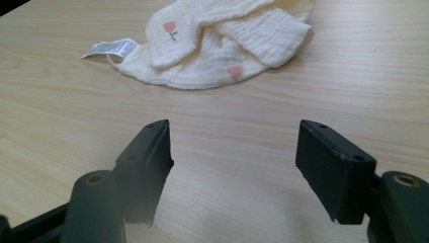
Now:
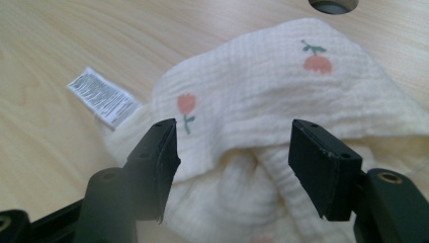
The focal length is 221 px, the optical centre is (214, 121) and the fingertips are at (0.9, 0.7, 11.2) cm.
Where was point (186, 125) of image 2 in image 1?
[172, 36]
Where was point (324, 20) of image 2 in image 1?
out of view
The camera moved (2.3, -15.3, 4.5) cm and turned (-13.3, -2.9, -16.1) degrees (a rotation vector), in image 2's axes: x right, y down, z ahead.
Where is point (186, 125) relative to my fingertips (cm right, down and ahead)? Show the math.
In image 1: (172, 36)
Lens distortion: small
With the camera's turn undone = (172, 36) rotated by (13.3, 2.9, 16.1) degrees = (215, -37)
Disparity in y = -37 - 125 = -162 px
Pixels from centre = -37 - 121 = -158 px
Depth = (focal length * move down - pixels from centre * move ahead) / disparity = (221 * (-15.3) - (-158) * 4.5) / (-162) = (-3381.3 - (-711)) / (-162) = -2670.3 / (-162) = 16.5 cm
Right of the camera = (x - centre x) * depth / focal length = (186 - 214) * 16.5 / 221 = -2.1 cm
Down from the camera = (y - centre y) * depth / focal length = (125 - 121) * 16.5 / 221 = 0.3 cm
From the fingertips = (right, down, depth) - fingertips = (-2.1, 0.3, 16.5) - (0.9, 0.7, 11.2) = (-3.0, -0.4, 5.3) cm
Between the fingers? no
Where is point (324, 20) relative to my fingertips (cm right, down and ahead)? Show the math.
In image 1: out of view, so can't triangulate
Estimated depth ~ 21.7 cm
Right of the camera = (x - centre x) * depth / focal length = (324 - 214) * 21.7 / 221 = 10.8 cm
Down from the camera = (y - centre y) * depth / focal length = (20 - 121) * 21.7 / 221 = -9.9 cm
From the fingertips = (right, down, depth) - fingertips = (10.8, -9.9, 21.7) - (0.9, 0.7, 11.2) = (9.9, -10.6, 10.5) cm
Between the fingers? no
